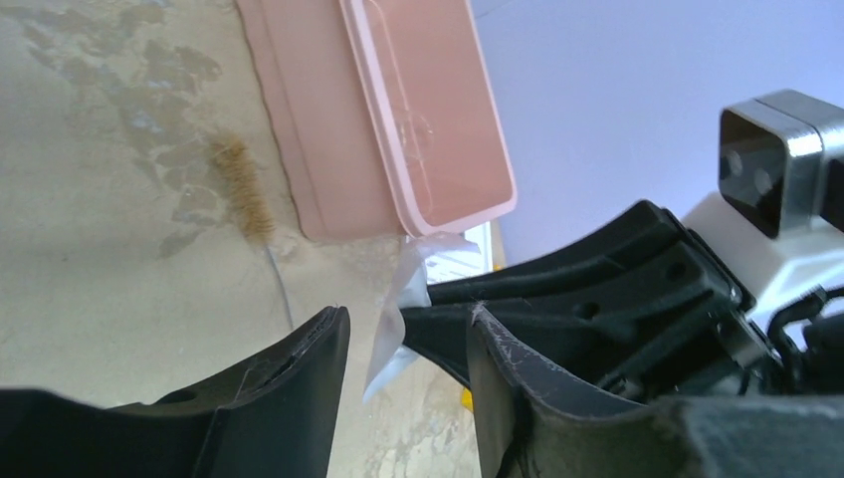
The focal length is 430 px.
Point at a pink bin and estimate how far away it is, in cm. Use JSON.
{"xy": [370, 64], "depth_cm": 29.5}
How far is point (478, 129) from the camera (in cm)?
47.5
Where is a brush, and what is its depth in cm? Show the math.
Pixel: (233, 158)
Opposite edges: (222, 133), (289, 304)
Size in pixels = √((289 - 222)² + (304 - 133)²) = 184 px
Real size ≈ 15.4 cm
Distance from the camera = focal length · real size / size in pixels = 430 · 15.4 / 184 = 36.0 cm
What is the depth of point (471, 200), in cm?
48.3
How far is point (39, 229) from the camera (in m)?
0.245
